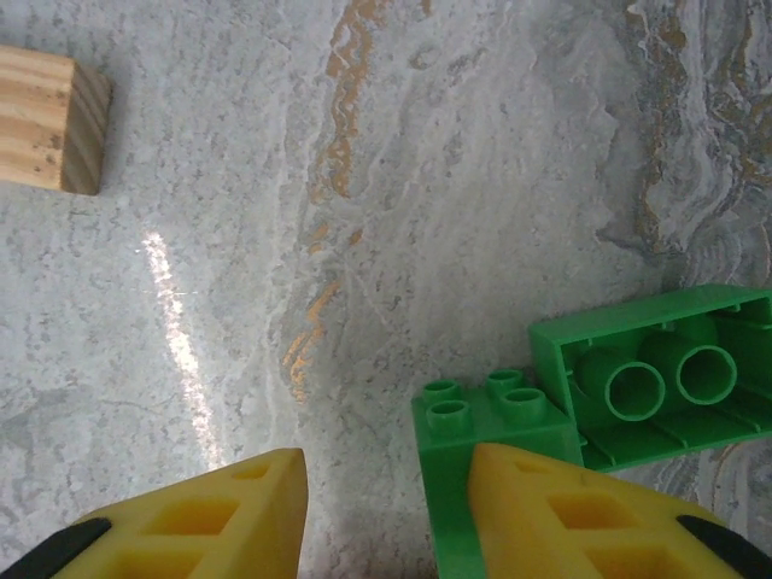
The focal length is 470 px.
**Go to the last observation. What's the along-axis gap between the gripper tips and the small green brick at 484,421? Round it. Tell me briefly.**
Approx. 1 centimeter.

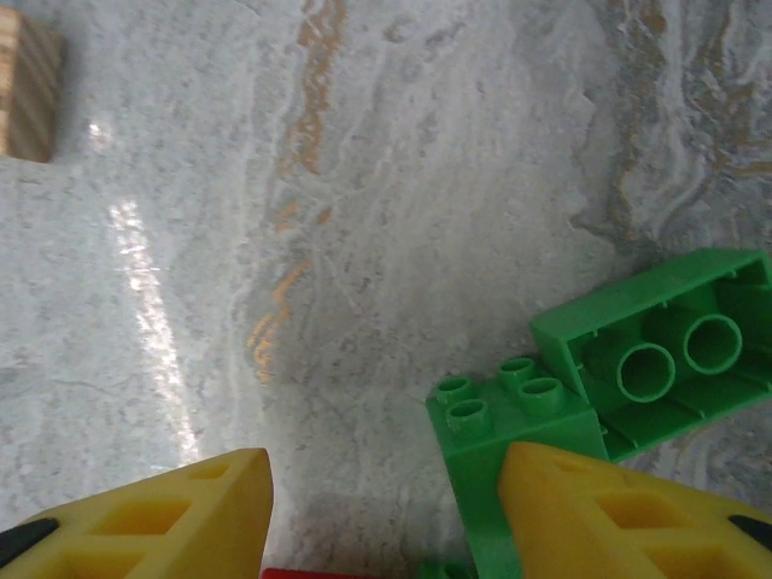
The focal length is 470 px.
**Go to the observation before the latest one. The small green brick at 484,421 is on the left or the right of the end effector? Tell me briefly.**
Right, no doubt.

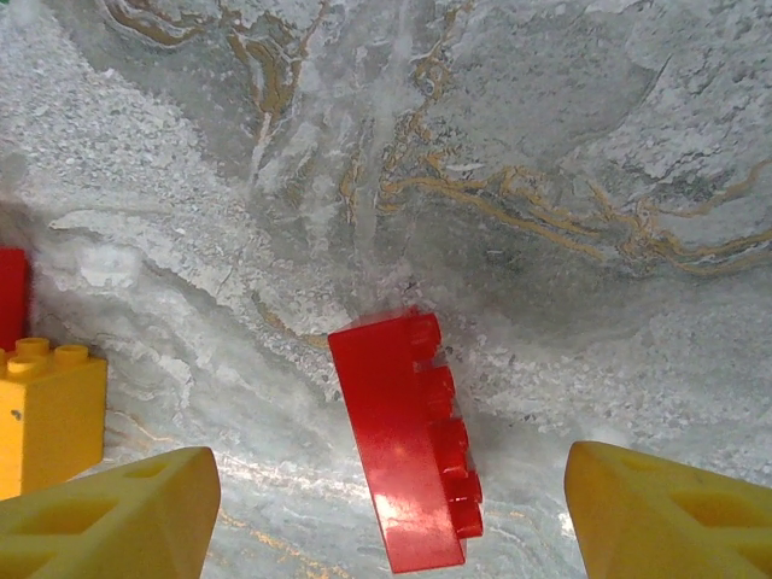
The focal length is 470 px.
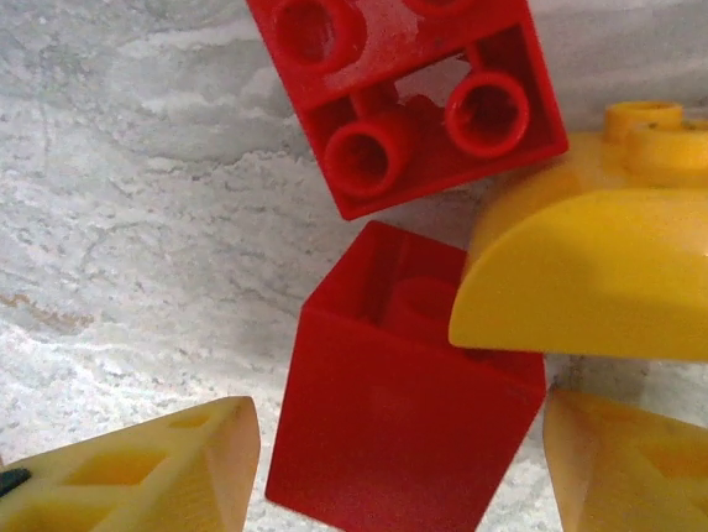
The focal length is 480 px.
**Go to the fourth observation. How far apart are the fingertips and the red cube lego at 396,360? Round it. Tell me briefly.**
It measures 4 centimeters.

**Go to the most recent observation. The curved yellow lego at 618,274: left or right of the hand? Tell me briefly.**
Should be right.

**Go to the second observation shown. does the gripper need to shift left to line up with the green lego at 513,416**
no

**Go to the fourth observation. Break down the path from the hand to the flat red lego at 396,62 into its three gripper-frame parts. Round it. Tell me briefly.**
The fingertips need to go 0 centimeters left, 7 centimeters up and 1 centimeter back.

